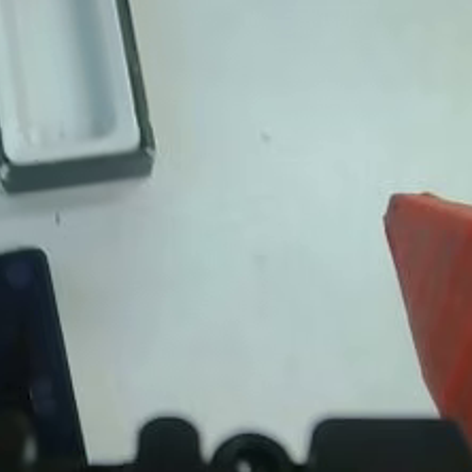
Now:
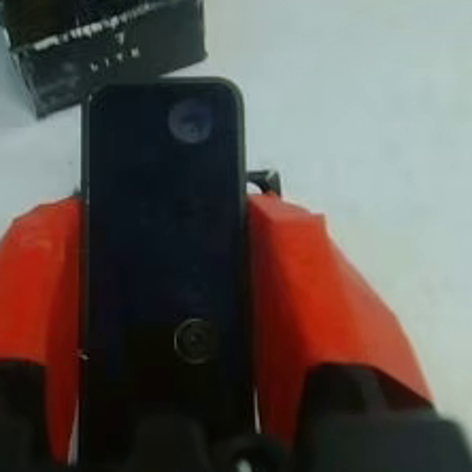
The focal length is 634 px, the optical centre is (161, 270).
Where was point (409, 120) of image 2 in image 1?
out of view
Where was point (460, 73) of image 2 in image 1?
out of view
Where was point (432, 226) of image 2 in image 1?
out of view
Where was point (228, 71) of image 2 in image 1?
out of view
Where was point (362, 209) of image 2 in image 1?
out of view
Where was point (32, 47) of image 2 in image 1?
out of view
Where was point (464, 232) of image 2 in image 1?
out of view
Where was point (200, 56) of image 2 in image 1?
out of view
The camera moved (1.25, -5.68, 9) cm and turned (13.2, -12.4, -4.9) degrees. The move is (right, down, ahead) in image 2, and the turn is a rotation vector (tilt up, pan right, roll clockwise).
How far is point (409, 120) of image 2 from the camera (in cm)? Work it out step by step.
Match in image 1: out of view, so can't triangulate
Estimated depth: about 17.2 cm
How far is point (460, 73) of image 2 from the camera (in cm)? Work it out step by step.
Match in image 1: out of view, so can't triangulate
Estimated depth: about 17.8 cm
